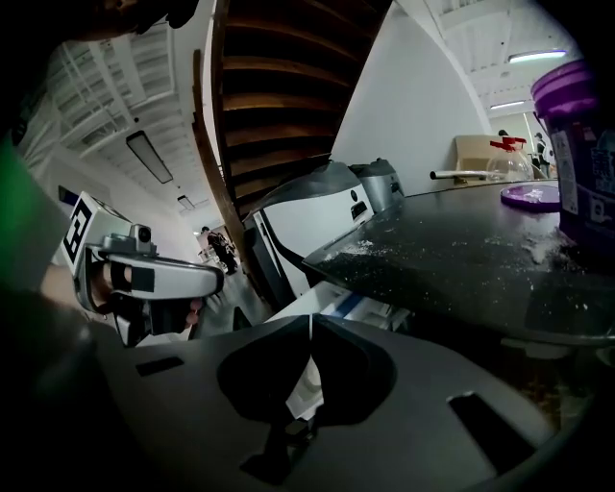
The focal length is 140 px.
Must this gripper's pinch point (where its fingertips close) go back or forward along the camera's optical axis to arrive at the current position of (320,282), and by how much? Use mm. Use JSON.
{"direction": "forward", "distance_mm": 170}

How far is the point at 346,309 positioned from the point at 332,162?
0.56 metres

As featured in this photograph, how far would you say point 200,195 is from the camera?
11.170 ft

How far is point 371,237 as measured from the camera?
26.4 cm

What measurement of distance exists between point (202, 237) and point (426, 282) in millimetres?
5109

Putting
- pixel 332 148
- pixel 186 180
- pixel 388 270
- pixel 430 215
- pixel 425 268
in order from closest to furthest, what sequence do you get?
pixel 425 268 → pixel 388 270 → pixel 430 215 → pixel 332 148 → pixel 186 180

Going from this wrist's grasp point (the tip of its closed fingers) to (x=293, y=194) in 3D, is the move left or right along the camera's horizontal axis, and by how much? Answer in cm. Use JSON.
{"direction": "left", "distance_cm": 5.6}

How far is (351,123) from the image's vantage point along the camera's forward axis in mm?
1226

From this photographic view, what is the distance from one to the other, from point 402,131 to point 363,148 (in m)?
0.43

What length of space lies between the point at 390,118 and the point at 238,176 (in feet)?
4.83

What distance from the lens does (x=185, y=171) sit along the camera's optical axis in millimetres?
2085

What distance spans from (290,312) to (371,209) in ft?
2.16

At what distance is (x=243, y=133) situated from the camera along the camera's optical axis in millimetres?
930

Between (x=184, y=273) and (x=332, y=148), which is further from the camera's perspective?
(x=332, y=148)

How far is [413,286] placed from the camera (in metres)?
0.12

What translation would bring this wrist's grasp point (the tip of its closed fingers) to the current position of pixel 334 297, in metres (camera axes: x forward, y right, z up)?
(0.173, 0.055, -0.053)

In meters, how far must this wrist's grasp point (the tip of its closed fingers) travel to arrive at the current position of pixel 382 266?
0.11

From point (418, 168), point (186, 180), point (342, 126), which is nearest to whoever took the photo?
point (418, 168)

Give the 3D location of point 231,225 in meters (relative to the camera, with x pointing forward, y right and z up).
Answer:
(1.339, -0.797, 0.190)

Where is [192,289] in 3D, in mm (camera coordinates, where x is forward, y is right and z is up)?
(98, -97, -37)

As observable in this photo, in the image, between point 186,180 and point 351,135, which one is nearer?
point 351,135

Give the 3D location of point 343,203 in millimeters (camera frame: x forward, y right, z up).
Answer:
(537, 124, 157)

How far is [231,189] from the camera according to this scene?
4.072 feet

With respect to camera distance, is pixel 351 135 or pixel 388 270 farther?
pixel 351 135

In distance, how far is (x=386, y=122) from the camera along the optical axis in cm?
100.0

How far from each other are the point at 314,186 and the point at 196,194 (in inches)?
169.18

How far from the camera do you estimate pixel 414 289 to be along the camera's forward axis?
0.11 m
